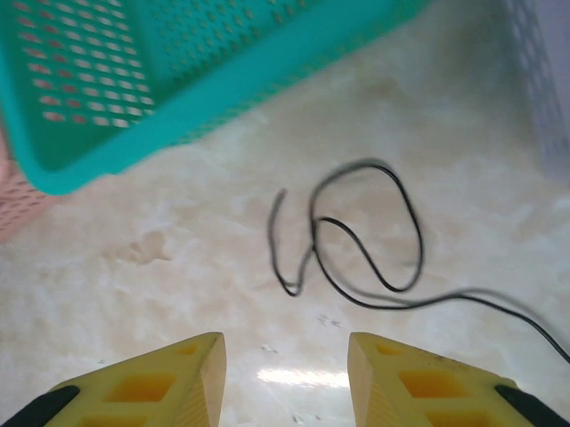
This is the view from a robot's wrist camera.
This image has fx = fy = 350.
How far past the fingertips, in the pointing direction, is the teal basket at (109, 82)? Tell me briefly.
Roughly 0.189 m ahead of the tips.
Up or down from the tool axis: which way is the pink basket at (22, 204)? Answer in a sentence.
For pointing at the pink basket at (22, 204), the required vertical shift in the tool frame is down.
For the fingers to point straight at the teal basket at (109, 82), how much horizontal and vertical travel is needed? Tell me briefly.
Roughly 0.121 m to the left and 0.052 m up.
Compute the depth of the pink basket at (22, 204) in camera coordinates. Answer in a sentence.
I'd say 0.305 m.
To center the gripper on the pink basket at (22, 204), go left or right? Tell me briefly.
Left!
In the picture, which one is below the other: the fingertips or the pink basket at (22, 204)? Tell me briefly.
The fingertips appear below the pink basket at (22, 204) in the picture.
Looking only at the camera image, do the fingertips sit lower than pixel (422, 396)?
No.
